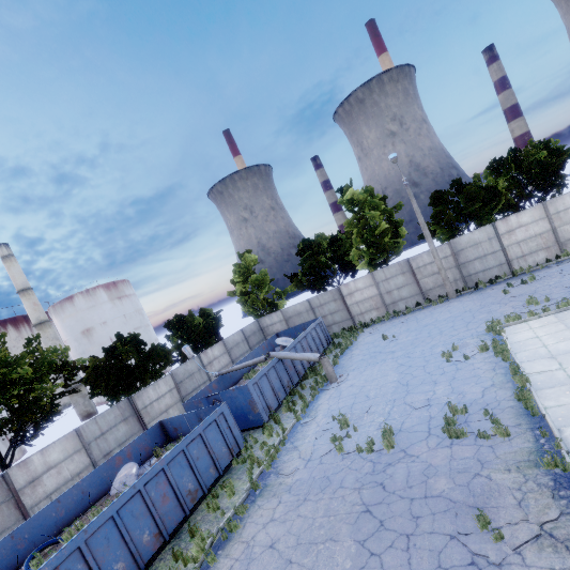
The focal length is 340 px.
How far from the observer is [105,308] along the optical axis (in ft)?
175

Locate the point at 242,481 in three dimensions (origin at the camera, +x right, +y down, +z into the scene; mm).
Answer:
(-1549, 7175, 11987)

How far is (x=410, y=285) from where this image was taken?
85.0ft

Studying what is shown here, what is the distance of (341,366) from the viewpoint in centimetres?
1994

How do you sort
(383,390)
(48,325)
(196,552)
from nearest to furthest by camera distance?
1. (196,552)
2. (383,390)
3. (48,325)

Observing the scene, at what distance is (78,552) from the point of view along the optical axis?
8.20 metres

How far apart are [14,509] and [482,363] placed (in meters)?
18.8

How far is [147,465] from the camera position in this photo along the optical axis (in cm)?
1421

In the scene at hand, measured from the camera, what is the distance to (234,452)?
13.7 meters

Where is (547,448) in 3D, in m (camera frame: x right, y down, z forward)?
(6.03, 3.78, 7.59)

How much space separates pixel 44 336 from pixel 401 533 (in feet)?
166

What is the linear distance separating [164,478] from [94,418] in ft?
25.7

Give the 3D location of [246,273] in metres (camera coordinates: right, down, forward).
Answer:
(-3.89, -1.07, 34.97)

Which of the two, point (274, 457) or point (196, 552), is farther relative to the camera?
point (274, 457)

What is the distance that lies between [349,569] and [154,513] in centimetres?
639

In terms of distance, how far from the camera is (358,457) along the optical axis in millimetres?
10388

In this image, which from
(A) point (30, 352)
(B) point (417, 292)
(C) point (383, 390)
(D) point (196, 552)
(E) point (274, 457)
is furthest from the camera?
(B) point (417, 292)

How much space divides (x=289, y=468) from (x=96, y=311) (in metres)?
50.5

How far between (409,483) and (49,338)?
4992 cm

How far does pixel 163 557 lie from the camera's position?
969cm

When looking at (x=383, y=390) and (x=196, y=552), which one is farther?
(x=383, y=390)

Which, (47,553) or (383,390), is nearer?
(47,553)

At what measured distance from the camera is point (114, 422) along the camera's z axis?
17.2 metres
